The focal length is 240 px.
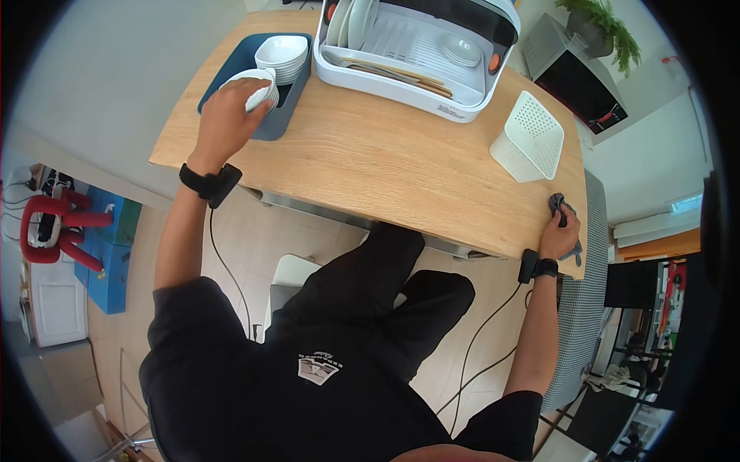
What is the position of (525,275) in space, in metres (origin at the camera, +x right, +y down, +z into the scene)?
(0.348, 0.092, 0.393)

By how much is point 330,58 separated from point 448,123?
28.5cm

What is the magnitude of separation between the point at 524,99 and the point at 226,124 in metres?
0.613

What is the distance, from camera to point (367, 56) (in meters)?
0.385

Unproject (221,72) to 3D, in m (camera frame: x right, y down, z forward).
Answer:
(-0.262, -0.308, 0.327)

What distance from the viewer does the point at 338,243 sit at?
118.8 centimetres

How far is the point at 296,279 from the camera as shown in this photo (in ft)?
2.211

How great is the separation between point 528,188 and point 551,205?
0.076m

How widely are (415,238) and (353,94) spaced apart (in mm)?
491

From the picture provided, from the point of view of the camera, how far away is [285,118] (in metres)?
0.401

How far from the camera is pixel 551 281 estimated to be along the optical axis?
1.128 feet

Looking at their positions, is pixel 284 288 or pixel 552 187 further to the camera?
pixel 284 288

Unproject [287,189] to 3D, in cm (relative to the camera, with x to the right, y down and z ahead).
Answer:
(-12.4, -7.4, 40.7)

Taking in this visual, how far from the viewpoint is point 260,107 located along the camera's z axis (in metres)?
0.294

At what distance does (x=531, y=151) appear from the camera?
1.426 ft

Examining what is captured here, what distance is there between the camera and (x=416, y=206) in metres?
0.416

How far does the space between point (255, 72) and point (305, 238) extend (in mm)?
860

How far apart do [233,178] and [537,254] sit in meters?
0.585

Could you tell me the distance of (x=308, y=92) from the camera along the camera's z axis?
0.449 m
